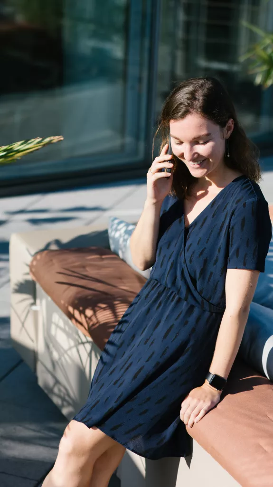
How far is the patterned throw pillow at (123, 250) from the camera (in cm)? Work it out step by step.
Opposite edges: (110, 218), (147, 278)
Actual span ≈ 35.3 cm
Apparent span = sqrt((147 - 110)^2 + (278 - 218)^2) = 70 px
Focal length ≈ 610 px
Depth = focal length * actual span / apparent span = 610 * 35.3 / 70 = 307.6 cm
